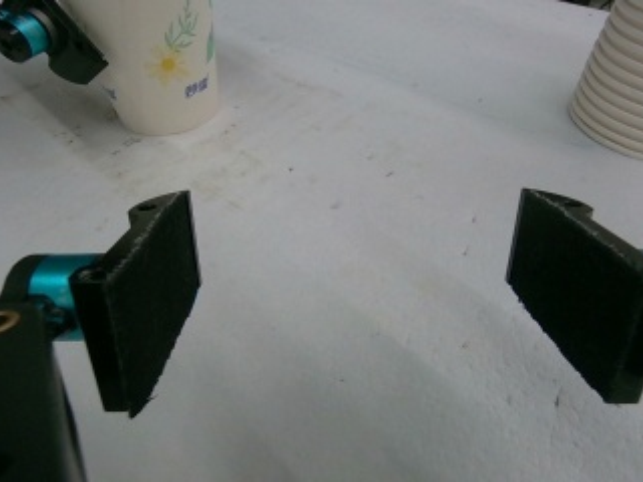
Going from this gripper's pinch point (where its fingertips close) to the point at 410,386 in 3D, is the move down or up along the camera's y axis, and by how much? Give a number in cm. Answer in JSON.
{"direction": "down", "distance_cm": 3.6}

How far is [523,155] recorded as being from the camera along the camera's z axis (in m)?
0.20

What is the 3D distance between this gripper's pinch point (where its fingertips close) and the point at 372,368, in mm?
37

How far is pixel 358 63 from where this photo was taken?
0.899 ft

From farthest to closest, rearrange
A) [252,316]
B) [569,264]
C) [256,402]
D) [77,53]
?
1. [77,53]
2. [252,316]
3. [256,402]
4. [569,264]

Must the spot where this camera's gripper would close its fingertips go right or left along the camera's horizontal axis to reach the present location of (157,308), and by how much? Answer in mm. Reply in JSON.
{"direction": "left", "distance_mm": 40}

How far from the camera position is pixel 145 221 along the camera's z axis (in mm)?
89

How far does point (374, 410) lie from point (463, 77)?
0.21m

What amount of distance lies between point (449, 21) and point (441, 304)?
262mm

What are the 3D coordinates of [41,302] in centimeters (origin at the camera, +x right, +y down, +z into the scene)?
(-4.9, 1.1, 7.6)

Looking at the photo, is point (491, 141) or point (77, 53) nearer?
point (77, 53)

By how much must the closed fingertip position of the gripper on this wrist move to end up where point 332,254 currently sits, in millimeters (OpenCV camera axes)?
(-4, -2, 50)

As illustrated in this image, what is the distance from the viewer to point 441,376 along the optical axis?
0.13 meters

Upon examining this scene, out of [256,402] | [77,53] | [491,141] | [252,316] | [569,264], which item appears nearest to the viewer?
[569,264]

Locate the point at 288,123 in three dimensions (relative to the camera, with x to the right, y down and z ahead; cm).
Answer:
(-1.7, -6.0, 22.4)

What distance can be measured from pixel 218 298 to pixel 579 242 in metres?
0.11

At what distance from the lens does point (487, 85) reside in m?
0.25

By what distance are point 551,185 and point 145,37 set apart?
0.605 ft

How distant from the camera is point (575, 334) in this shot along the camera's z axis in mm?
88

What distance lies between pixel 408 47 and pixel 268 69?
0.316 ft

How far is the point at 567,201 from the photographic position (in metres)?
0.10

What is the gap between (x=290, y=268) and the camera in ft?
0.51

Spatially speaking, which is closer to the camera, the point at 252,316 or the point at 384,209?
the point at 252,316

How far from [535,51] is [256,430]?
0.29m

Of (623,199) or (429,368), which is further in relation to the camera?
(623,199)

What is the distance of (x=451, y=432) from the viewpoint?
117 mm

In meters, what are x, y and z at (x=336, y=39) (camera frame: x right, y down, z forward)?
(0.010, -0.140, 0.301)
